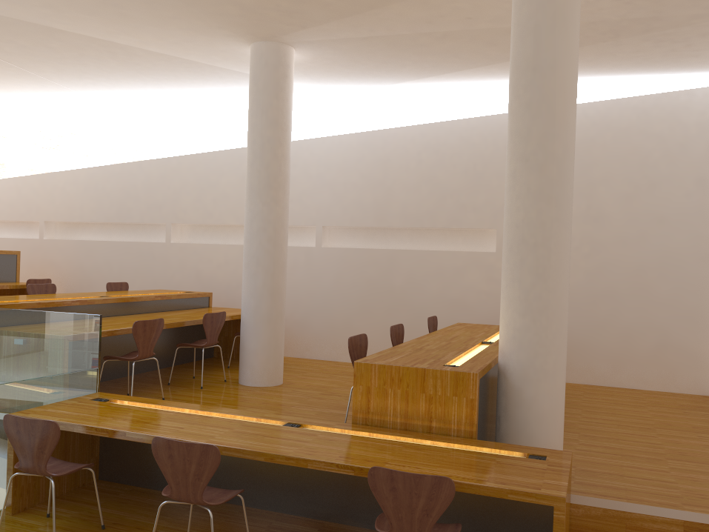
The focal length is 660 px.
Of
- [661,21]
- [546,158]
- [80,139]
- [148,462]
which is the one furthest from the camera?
[80,139]

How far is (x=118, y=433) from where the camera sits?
3.65 m

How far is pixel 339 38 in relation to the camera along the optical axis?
6.00 m

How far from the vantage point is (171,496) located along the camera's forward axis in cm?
324

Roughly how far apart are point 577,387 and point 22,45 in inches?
271

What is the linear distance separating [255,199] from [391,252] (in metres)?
2.10

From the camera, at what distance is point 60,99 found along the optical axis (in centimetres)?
895

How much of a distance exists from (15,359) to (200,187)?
4.21 meters

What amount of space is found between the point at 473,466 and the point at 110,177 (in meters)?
7.51

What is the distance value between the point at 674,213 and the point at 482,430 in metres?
3.95

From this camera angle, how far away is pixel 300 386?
631 cm

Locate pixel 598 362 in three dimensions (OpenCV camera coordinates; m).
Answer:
(2.58, 1.02, 6.94)

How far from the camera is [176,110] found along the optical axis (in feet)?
29.4

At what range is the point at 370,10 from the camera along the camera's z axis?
5.21m

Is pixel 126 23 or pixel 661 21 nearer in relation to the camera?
pixel 661 21

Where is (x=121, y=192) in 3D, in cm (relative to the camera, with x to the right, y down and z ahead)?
(-321, -102, 911)

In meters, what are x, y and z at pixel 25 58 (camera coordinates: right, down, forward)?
(-3.71, -2.33, 7.45)

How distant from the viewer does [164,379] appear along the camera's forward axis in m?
6.41

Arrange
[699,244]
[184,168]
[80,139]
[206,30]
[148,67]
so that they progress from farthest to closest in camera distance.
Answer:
[80,139] → [184,168] → [148,67] → [699,244] → [206,30]

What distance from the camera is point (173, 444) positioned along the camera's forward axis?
3181mm

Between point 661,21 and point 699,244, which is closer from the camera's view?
point 661,21

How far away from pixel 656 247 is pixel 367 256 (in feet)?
10.4

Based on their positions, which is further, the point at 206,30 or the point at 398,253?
the point at 398,253
